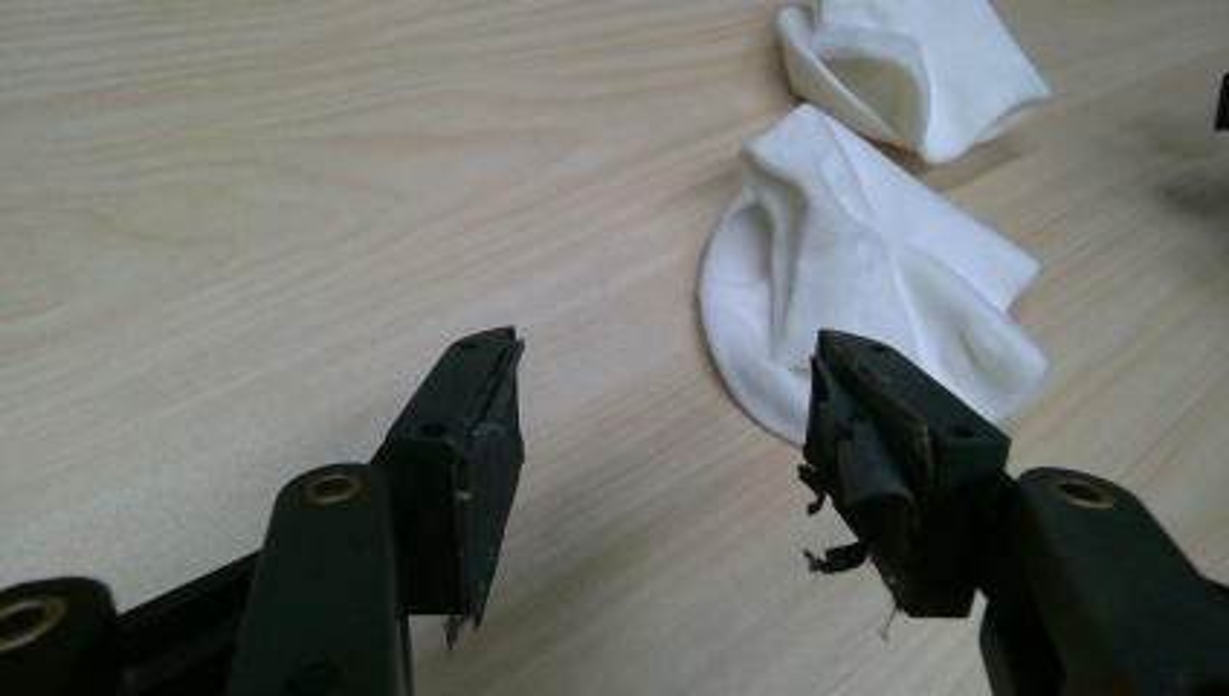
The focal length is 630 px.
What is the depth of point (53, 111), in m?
0.147
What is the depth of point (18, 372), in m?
0.117
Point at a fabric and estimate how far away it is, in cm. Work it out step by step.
Location: (847, 253)
Endpoints: (721, 218), (1004, 415)
Size in the image = √((1004 − 721)² + (415 − 218)²) = 345 px
Real size ≈ 9.1 cm
Depth = focal length × real size / size in the image = 630 × 9.1 / 345 = 16.6 cm
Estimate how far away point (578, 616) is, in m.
0.120
